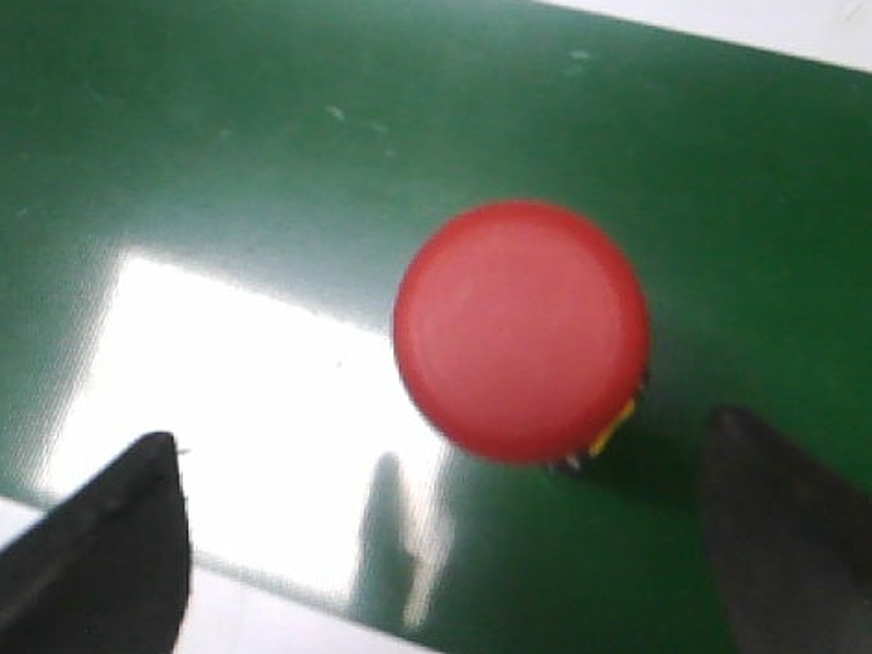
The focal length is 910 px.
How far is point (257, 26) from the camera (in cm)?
23.0
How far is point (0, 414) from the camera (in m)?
0.216
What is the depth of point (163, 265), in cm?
21.9
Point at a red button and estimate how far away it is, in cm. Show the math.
Location: (520, 309)
Opposite edges: (430, 240), (612, 422)
Span in the image = √((612 − 430)² + (422 − 240)²) = 257 px
Real span ≈ 3.1 cm
Depth = focal length × real span ÷ span in the image = 910 × 3.1 ÷ 257 = 11.0 cm
